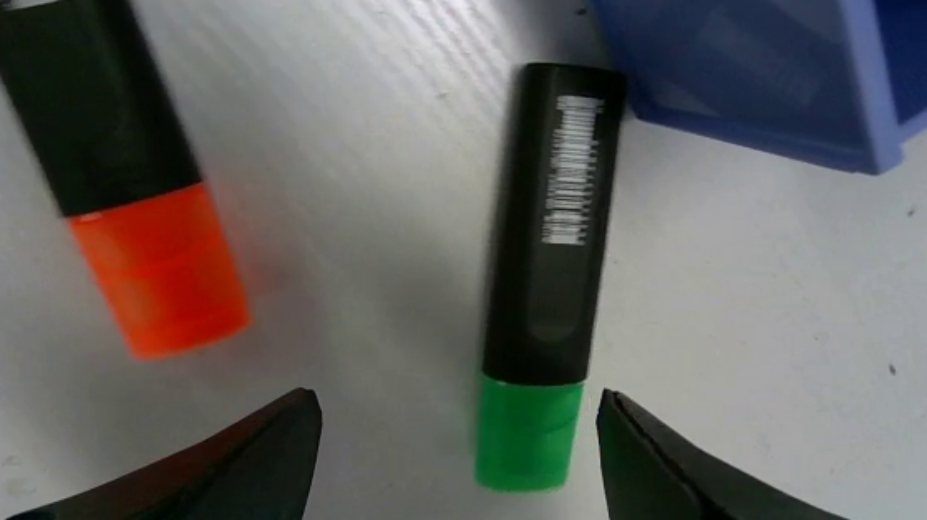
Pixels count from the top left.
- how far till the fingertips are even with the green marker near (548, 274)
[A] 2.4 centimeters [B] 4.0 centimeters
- [A] 2.4 centimeters
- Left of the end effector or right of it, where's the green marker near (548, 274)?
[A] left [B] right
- [B] right
